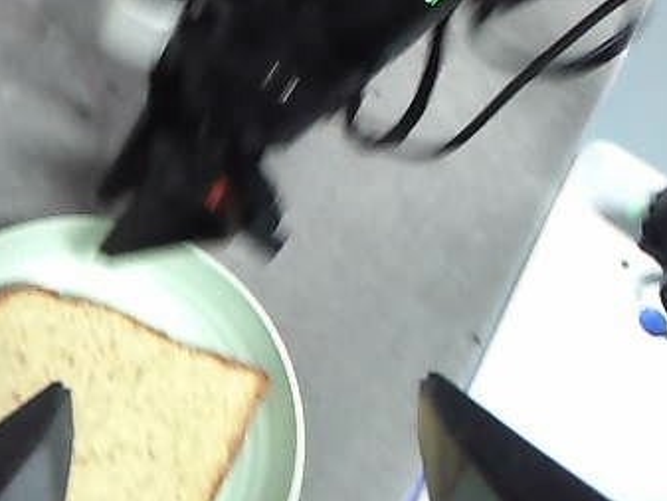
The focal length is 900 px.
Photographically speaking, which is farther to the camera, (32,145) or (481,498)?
(32,145)

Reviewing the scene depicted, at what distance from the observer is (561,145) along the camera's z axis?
0.606 metres

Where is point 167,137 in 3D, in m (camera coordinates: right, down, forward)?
(-0.075, -0.051, 0.399)

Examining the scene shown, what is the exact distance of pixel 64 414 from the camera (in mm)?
117

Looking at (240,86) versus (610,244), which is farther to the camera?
(610,244)

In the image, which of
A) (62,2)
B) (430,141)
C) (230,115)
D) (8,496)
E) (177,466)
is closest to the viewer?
(8,496)

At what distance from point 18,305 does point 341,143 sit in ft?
0.708

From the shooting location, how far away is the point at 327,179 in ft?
1.737

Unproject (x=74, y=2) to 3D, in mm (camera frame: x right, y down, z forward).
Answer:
(-153, -146, 513)

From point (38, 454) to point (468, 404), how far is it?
0.051m

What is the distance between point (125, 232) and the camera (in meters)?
0.428

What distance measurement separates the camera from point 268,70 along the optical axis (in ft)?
1.168

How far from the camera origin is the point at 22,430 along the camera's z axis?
103mm

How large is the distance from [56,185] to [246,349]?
0.134 m

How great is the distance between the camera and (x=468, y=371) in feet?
1.686

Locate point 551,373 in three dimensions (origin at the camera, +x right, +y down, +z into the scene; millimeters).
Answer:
(122, 69, 531)

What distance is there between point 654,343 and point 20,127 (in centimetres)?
39.0

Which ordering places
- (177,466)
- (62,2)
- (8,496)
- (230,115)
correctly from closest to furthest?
(8,496), (230,115), (177,466), (62,2)

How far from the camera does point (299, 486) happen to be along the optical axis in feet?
1.490

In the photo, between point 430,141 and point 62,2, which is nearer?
point 62,2

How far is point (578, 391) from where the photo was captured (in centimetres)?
53.2

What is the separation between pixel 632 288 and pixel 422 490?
19.6 centimetres

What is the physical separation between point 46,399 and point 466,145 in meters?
0.487
